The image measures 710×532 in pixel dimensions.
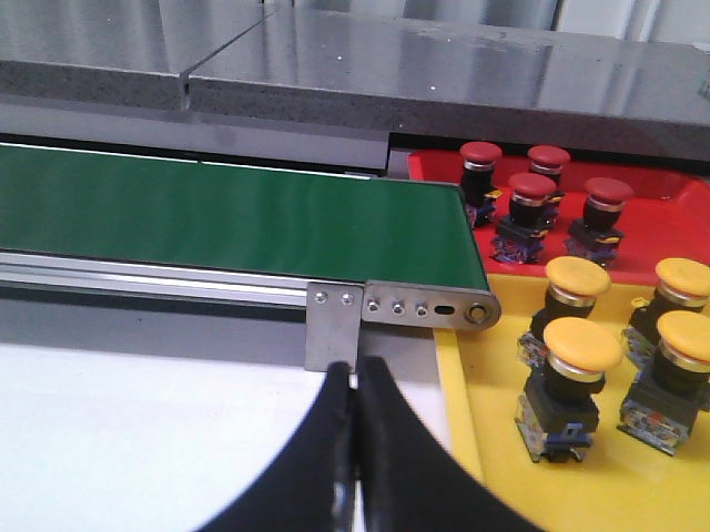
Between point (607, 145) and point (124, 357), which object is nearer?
point (124, 357)

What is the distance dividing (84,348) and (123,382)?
0.044 metres

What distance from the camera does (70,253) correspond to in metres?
0.319

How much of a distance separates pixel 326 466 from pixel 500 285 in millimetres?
353

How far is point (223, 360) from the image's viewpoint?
35.3cm

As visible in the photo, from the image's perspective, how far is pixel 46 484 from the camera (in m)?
0.271

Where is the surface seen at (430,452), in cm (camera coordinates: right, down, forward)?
(1.1, 2.8, 7.8)

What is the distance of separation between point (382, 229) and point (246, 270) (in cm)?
10.2

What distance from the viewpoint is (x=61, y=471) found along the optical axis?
278mm

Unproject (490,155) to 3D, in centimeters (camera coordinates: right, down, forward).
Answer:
(12.6, -8.8, 49.5)

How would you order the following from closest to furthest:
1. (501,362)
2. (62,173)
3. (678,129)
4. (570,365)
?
(570,365) < (501,362) < (62,173) < (678,129)

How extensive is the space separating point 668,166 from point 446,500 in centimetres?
65.3

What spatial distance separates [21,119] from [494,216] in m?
0.534

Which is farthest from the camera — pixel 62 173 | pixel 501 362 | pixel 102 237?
pixel 62 173

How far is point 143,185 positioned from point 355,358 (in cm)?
20.3

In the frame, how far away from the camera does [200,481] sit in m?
0.279

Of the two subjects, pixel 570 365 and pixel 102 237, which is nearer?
pixel 570 365

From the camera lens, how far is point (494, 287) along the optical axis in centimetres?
40.9

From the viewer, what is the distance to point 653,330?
1.174 ft

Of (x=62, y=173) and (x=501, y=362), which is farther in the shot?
(x=62, y=173)

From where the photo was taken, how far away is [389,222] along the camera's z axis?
0.385 metres

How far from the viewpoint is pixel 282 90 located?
22.84 inches

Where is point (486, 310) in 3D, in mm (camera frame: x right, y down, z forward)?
(79, 34, 321)
